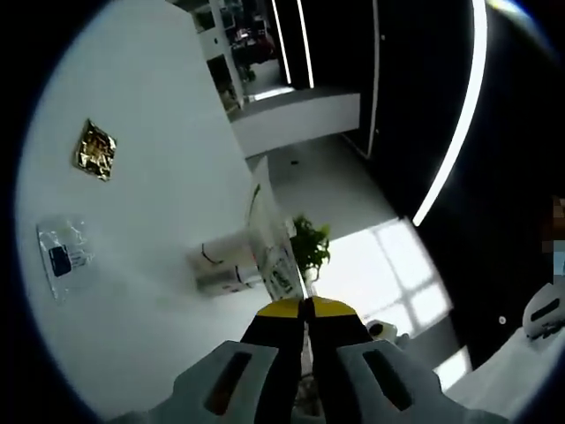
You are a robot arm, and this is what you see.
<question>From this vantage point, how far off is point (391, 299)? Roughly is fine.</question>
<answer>~204 cm</answer>
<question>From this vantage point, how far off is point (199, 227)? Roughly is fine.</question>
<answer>~33 cm</answer>
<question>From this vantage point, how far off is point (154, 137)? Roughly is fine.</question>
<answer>~22 cm</answer>
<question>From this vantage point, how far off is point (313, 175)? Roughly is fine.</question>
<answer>~314 cm</answer>
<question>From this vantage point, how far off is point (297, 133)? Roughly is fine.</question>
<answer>~274 cm</answer>
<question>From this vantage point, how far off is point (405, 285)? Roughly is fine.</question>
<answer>~210 cm</answer>
